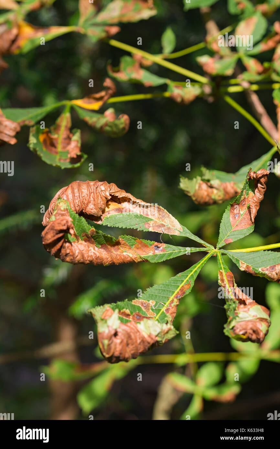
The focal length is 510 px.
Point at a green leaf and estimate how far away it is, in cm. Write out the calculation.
Pixel: (142, 318)
Endpoints: (101, 350), (210, 254)
Apparent size = sqrt((210 - 101)^2 + (350 - 254)^2) = 145 px
Real size ≈ 9.1 cm
Distance = focal length * real size / apparent size = 510 * 9.1 / 145 = 32.0 cm
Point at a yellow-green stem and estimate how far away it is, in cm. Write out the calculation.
Pixel: (157, 60)
Endpoints: (103, 39), (208, 81)
Apparent size = sqrt((208 - 103)^2 + (81 - 39)^2) = 113 px
Real size ≈ 11.0 cm
Distance = focal length * real size / apparent size = 510 * 11.0 / 113 = 49.6 cm
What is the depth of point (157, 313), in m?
0.33
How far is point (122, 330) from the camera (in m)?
0.31
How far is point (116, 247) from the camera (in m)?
0.35
